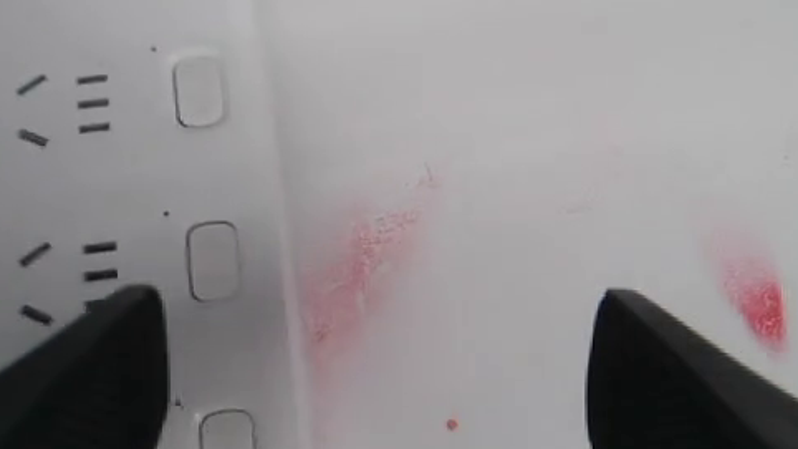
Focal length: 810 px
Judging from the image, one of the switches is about 1.8 centimetres long.
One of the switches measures 1.2 centimetres across.
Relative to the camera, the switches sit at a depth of 18.8 centimetres.
